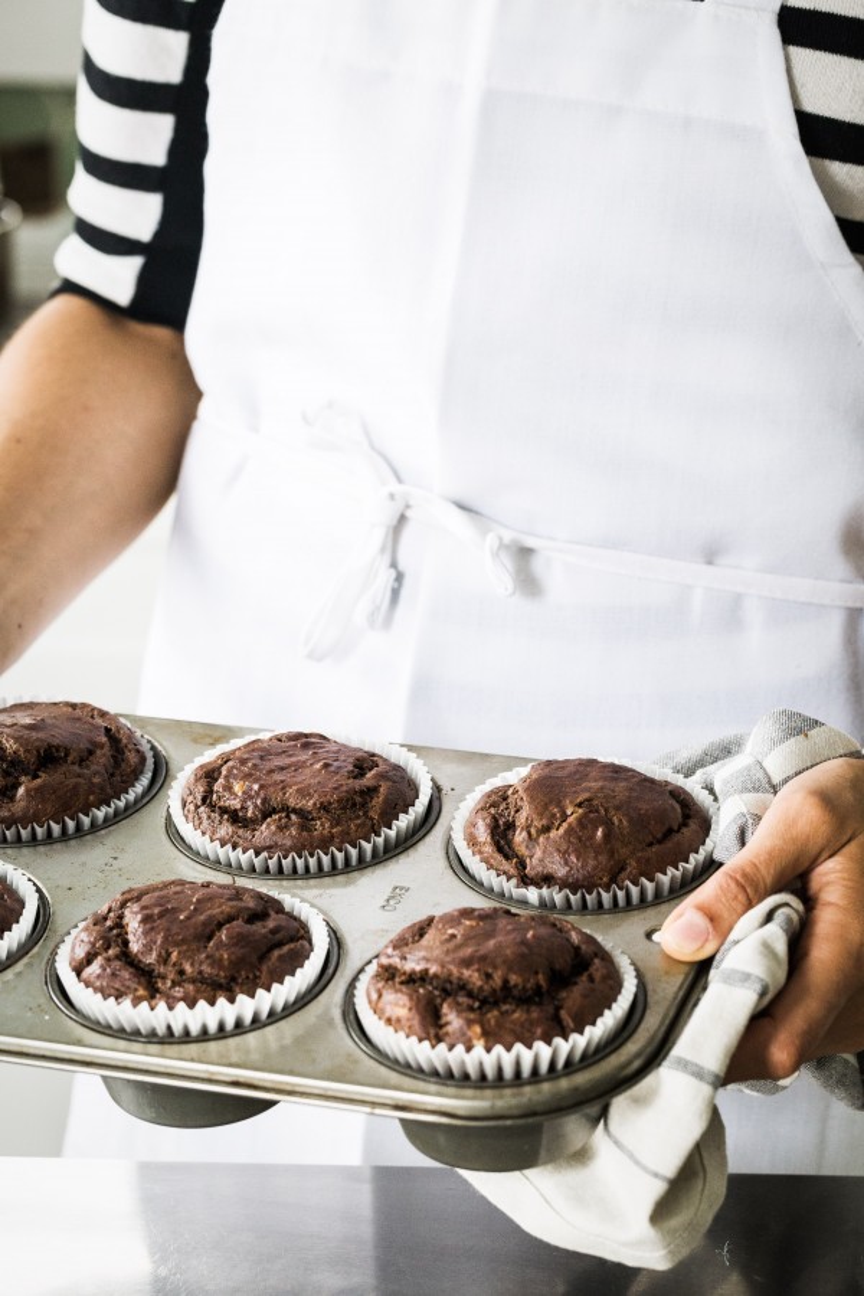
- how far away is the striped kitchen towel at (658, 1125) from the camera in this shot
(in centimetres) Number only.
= 53.8
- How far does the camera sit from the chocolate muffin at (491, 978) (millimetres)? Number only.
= 580
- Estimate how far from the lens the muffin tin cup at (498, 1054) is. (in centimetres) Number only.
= 55.6
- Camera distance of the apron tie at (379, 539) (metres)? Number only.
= 0.767
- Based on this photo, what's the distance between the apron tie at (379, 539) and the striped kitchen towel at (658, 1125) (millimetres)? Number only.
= 289
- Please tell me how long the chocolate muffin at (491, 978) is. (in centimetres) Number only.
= 6.7
